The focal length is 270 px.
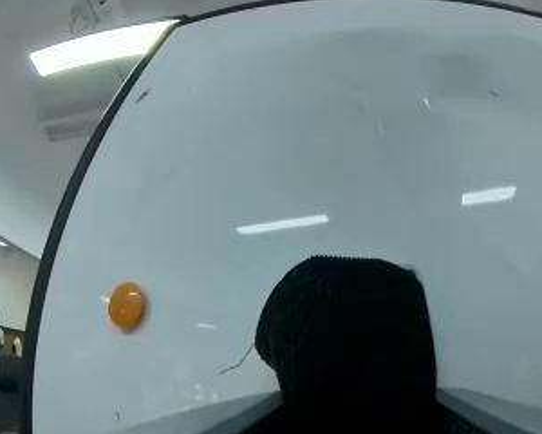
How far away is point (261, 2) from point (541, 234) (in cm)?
45.8

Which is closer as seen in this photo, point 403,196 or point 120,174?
point 403,196

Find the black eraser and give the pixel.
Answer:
(349, 398)

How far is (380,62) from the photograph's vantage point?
23.4cm

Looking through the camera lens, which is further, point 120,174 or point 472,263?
point 120,174

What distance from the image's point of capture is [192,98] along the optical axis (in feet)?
0.906

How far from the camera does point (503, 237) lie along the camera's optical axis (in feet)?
0.411

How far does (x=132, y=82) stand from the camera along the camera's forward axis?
0.341 m

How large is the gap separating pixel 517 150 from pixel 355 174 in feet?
0.426

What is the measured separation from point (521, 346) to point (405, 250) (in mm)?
86

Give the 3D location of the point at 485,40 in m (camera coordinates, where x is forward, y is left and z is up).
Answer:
(0.226, -0.228, 0.216)

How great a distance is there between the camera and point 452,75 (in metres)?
0.205

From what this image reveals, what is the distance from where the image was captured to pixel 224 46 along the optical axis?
32.0 cm

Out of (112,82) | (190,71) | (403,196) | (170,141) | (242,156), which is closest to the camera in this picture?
(403,196)

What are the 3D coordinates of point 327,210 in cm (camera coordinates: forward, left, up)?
(16.9, -3.5, 0.4)

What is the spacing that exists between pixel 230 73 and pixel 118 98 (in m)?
0.153

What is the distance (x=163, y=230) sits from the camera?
20.0cm

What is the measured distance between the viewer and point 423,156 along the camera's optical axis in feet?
0.554
